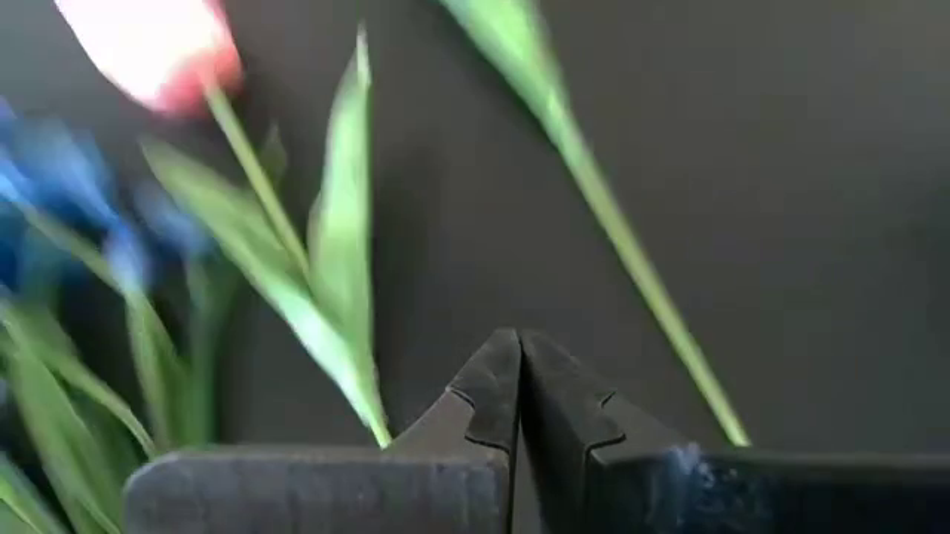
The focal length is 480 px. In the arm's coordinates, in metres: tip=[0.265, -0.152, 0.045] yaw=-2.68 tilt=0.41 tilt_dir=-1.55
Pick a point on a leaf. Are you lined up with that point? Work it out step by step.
Leaf: at (232, 215)
Going straight down, the gripper lands at: (482, 332)
Error right in the image ≈ -0.074 m
Error up in the image ≈ 0.036 m
Image right, in the arm's axes = (cos(yaw), sin(yaw)) = (cos(-2.68), sin(-2.68)) = (-0.895, -0.445)
Image up, in the arm's axes = (-sin(yaw), cos(yaw)) = (0.445, -0.895)
Move = error right × image right + error up × image up = -0.074 × (-0.895, -0.445) + 0.036 × (0.445, -0.895) = (0.082, 0.001) m
New position = tip + move = (0.265, -0.152) + (0.082, 0.001) = (0.347, -0.151) m
Distance to move = √(0.082² + 0.001²) = 0.082 m
Lined up (within 0.02 m)? 0.082 ≥ 0.02, so no
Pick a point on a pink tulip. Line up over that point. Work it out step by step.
Pink tulip: at (156, 43)
Going straight down, the gripper lands at: (482, 332)
Error right in the image ≈ -0.089 m
Error up in the image ≈ 0.079 m
Image right, in the arm's axes = (cos(yaw), sin(yaw)) = (cos(-2.68), sin(-2.68)) = (-0.895, -0.445)
Image up, in the arm's axes = (-sin(yaw), cos(yaw)) = (0.445, -0.895)
Move = error right × image right + error up × image up = -0.089 × (-0.895, -0.445) + 0.079 × (0.445, -0.895) = (0.115, -0.031) m
New position = tip + move = (0.265, -0.152) + (0.115, -0.031) = (0.380, -0.183) m
Distance to move = √(0.115² + (-0.031)²) = 0.119 m
Already lined up (within 0.02 m)? 0.119 ≥ 0.02, so no
